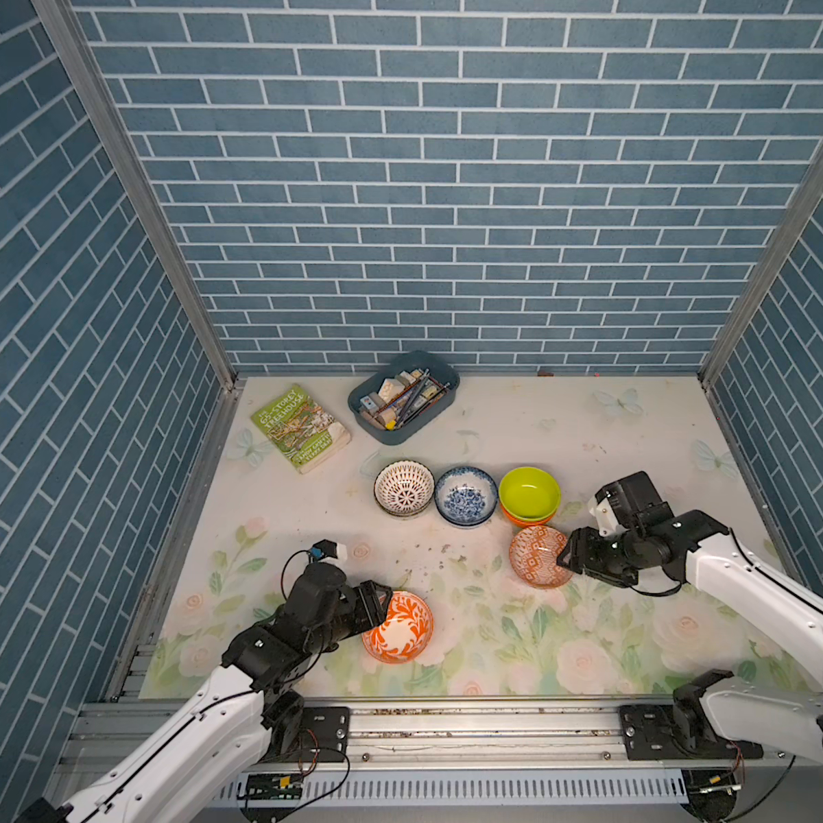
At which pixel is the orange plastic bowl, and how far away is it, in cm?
(516, 520), 91.7 cm
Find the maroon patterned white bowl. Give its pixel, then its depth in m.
(402, 487), 0.995 m
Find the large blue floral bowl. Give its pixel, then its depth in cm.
(465, 496), 98.8 cm
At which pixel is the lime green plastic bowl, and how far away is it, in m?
(529, 494), 0.985 m
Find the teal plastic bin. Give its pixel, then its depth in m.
(414, 394), 1.160 m
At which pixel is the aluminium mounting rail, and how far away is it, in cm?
(387, 736), 76.3 cm
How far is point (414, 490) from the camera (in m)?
0.991
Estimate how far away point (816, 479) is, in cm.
91.2
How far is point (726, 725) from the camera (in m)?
0.615
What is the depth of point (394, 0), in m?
0.713
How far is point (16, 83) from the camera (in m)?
0.655
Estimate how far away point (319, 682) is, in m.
0.801
